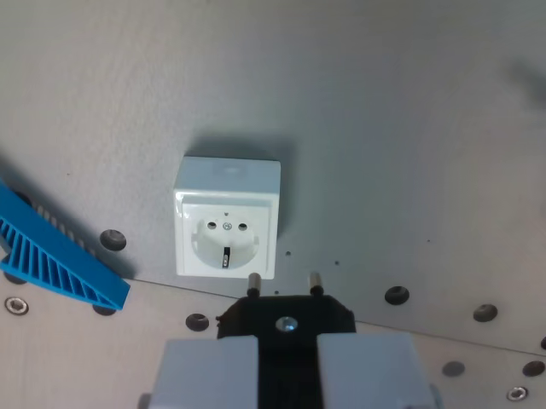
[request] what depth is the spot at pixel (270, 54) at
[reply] 28.1 centimeters
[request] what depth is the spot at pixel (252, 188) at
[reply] 27.9 centimeters
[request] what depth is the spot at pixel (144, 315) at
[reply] 36.7 centimeters
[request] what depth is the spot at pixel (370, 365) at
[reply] 9.9 centimeters
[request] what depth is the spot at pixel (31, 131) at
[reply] 30.1 centimeters
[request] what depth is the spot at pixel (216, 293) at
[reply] 35.8 centimeters
